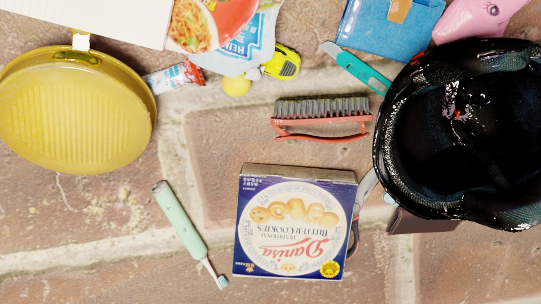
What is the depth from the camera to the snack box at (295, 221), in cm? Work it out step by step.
Edge pixels: (236, 221), (351, 221)
Actual size across the view ≈ 18.3 cm
Size in pixels = 351 − 236 = 115 px
Focal length ≈ 480 px
Depth = focal length × actual size ÷ size in pixels = 480 × 18.3 ÷ 115 = 76.4 cm
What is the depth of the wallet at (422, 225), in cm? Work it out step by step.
Edge pixels: (387, 225), (461, 221)
Actual size across the view ≈ 12.2 cm
Size in pixels = √((461 − 387)² + (225 − 221)²) = 74 px
Depth = focal length × actual size ÷ size in pixels = 480 × 12.2 ÷ 74 = 79.1 cm
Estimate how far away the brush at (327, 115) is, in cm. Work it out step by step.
Edge pixels: (270, 118), (372, 118)
Actual size across the view ≈ 14.9 cm
Size in pixels = 372 − 270 = 102 px
Depth = focal length × actual size ÷ size in pixels = 480 × 14.9 ÷ 102 = 70.1 cm
